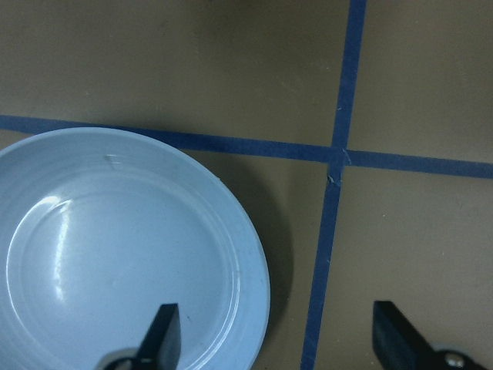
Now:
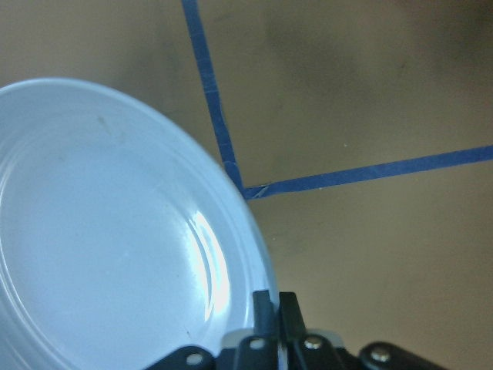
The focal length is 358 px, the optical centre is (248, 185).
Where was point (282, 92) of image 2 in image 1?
[27, 10]
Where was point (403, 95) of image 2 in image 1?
[155, 56]
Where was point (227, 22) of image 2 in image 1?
out of view
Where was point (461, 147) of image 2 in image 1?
[205, 131]
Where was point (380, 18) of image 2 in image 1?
out of view
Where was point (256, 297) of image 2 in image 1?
on the gripper
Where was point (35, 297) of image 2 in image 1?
out of view
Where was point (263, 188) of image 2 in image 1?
out of view
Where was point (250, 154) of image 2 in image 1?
out of view
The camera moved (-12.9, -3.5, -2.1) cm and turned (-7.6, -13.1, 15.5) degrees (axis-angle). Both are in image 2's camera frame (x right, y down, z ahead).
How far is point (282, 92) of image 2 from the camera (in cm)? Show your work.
Match in image 1: (27, 10)
Lens distortion: small
Corrected for the turn = (27, 10) rotated by (7.6, 13.1, -15.5) degrees = (77, 26)
Shift in x = 77 − 282 = -205 px
Pixels from centre = 77 − 248 = -171 px
Depth = (focal length × move right − pixels from centre × move ahead) / shift = (358 × (-12.9) − (-171) × (-2.1)) / (-205) = (-4618.2 − 359.1) / (-205) = -4977.3 / (-205) = 24.3 cm
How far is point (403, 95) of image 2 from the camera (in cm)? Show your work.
Match in image 1: (155, 56)
Lens distortion: small
Corrected for the turn = (155, 56) rotated by (7.6, 13.1, -15.5) degrees = (198, 26)
Shift in x = 198 − 403 = -205 px
Pixels from centre = 198 − 248 = -50 px
Depth = (focal length × move right − pixels from centre × move ahead) / shift = (358 × (-12.9) − (-50) × (-2.1)) / (-205) = (-4618.2 − 105) / (-205) = -4723.2 / (-205) = 23.0 cm
